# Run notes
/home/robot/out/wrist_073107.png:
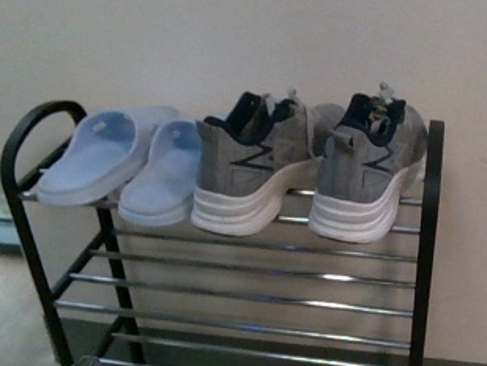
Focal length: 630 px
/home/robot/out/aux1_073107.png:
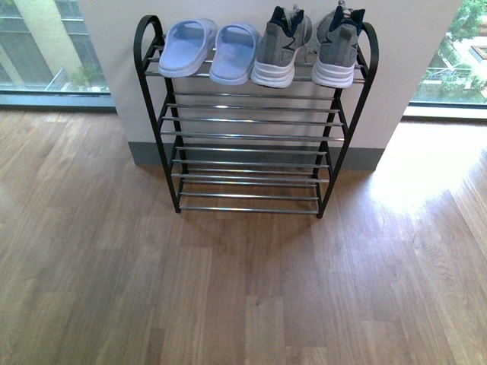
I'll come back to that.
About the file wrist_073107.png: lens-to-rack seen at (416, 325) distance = 67.6 centimetres.
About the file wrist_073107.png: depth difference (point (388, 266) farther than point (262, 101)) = 26.3 centimetres.
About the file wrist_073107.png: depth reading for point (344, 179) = 60.4 centimetres.
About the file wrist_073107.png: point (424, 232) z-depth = 61.5 centimetres.
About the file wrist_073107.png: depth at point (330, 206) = 62.1 centimetres.
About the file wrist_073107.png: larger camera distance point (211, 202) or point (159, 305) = Point (159, 305).
